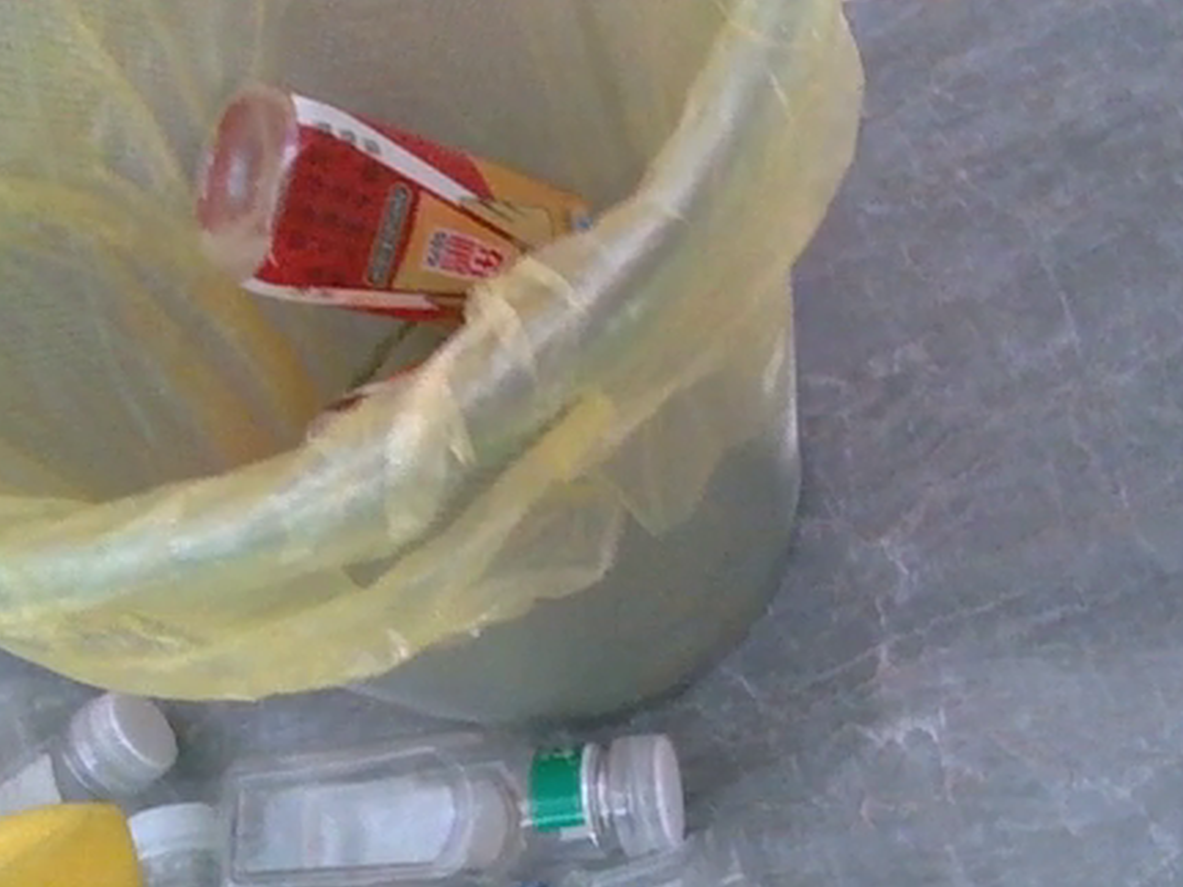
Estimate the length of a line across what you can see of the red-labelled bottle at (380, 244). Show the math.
Actual size ≈ 6.2 cm
Endpoints: (359, 308), (416, 136)
Size in pixels = sqrt((416 - 359)^2 + (308 - 136)^2) = 181 px
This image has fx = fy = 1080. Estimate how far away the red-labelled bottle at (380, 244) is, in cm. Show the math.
Depth = focal length * actual size / size in pixels = 1080 * 6.2 / 181 = 37.0 cm
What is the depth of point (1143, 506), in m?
0.42
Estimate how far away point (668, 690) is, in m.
0.41
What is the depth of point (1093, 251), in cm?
46.5
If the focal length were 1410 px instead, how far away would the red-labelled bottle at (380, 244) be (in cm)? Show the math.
Depth = focal length * actual size / size in pixels = 1410 * 6.2 / 181 = 48.3 cm
